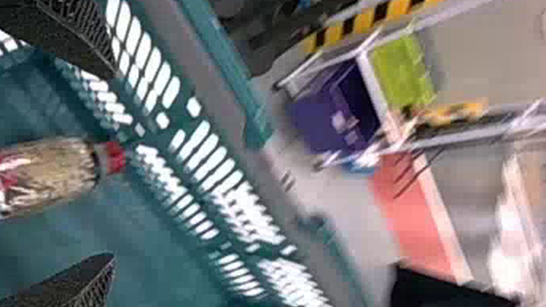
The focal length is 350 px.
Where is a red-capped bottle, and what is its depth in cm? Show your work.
Pixel: (43, 175)
Opposite edges: (38, 140), (52, 203)
Span in the image = √((52 - 38)² + (203 - 140)²) = 65 px
Physical span ≈ 6.2 cm
Depth = focal length × physical span / span in the image = 350 × 6.2 / 65 = 33.4 cm
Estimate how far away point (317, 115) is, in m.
1.75
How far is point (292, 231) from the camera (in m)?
0.32
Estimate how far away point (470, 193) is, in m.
2.96
